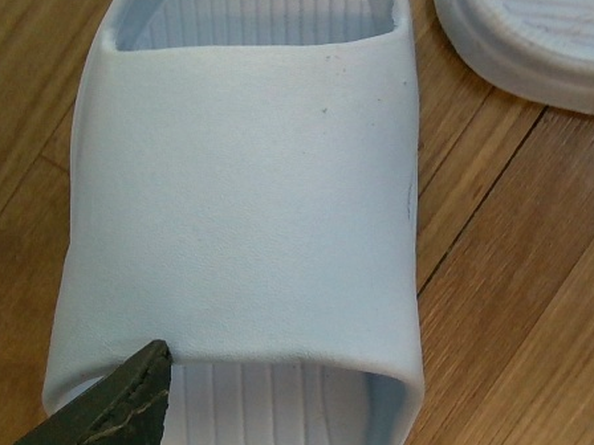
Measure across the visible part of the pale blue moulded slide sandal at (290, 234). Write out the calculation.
True span ≈ 8.6 cm
Endpoints: (70, 234), (414, 234)
Span in the image = 414 − 70 = 344 px
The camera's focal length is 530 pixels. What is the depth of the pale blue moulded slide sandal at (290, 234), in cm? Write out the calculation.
Distance = focal length × true span ÷ span in the image = 530 × 8.6 ÷ 344 = 13.2 cm
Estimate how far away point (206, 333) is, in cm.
10.8
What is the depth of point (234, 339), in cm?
10.7
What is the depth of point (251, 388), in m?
0.16
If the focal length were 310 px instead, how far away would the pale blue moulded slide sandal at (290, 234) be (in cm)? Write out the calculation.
Distance = focal length × true span ÷ span in the image = 310 × 8.6 ÷ 344 = 7.8 cm
